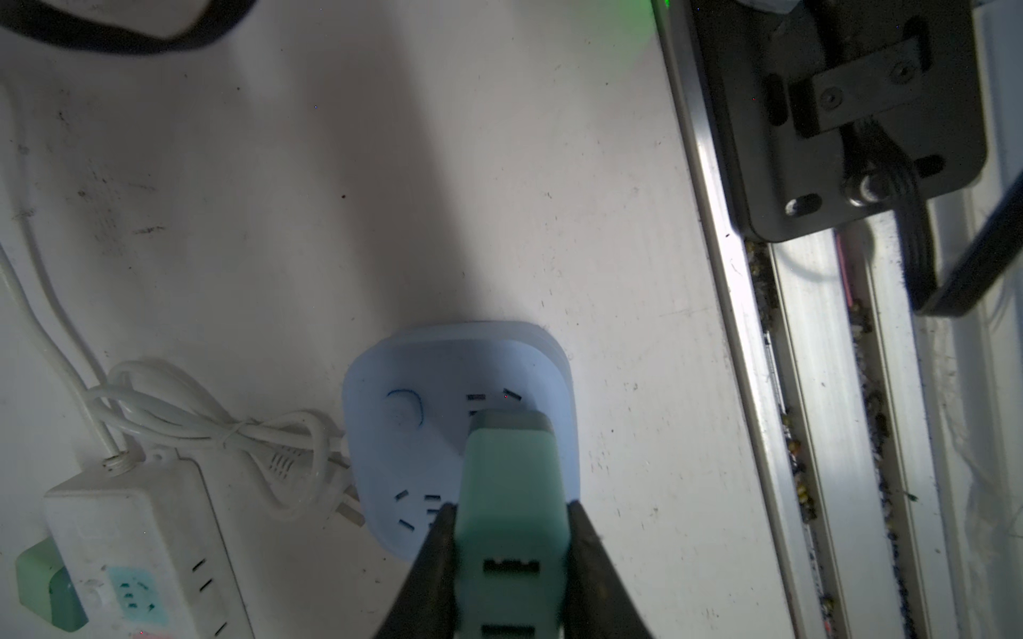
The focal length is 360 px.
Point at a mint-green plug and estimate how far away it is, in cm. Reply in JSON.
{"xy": [512, 470], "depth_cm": 8.9}
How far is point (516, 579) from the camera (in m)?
0.076
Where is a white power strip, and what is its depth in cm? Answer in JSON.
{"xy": [139, 526], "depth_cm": 18.6}
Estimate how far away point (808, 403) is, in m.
0.147
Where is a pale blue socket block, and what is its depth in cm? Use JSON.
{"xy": [409, 442], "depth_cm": 14.7}
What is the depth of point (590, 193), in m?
0.145
